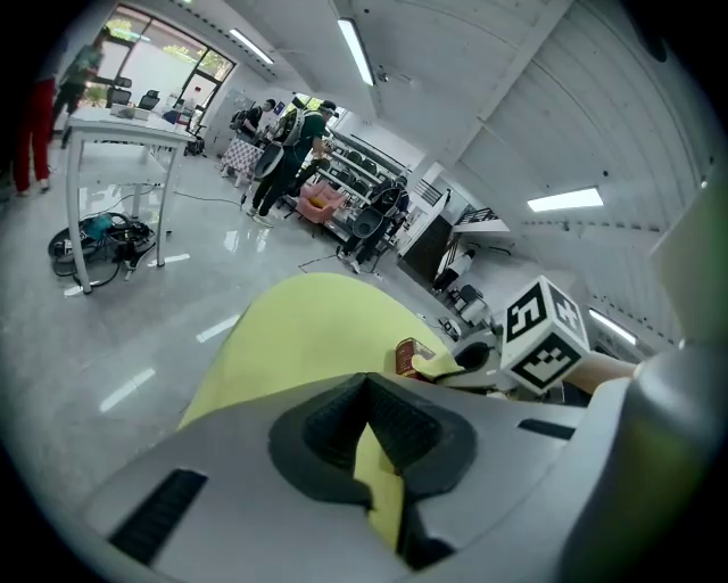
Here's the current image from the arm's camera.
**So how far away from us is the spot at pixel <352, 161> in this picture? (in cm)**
282.2

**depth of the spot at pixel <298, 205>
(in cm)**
256.4

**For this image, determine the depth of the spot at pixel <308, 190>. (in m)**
2.607

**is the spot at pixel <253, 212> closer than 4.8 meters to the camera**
yep

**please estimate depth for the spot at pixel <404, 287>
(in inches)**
145.5

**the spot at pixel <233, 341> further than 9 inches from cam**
nope

